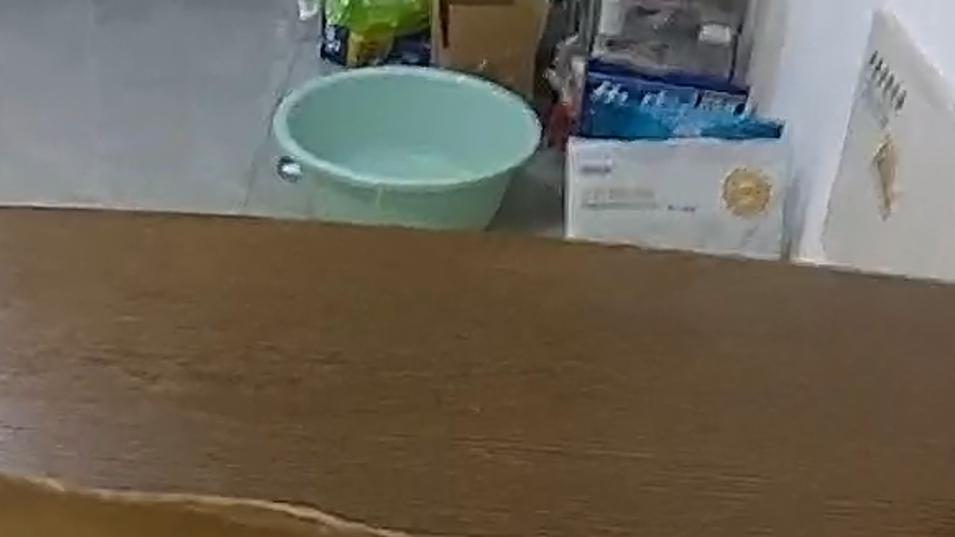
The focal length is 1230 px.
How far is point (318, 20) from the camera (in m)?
2.383
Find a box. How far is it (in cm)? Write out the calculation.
Location: (493, 7)
Edges: (436, 13), (541, 34)
Apparent size = sqrt((541 - 436)^2 + (34 - 13)^2) = 107 px
True size: about 18.7 cm
Distance from the camera = focal length * true size / apparent size = 1230 * 18.7 / 107 = 215.0 cm
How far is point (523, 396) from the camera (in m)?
0.422
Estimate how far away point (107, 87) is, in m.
2.361
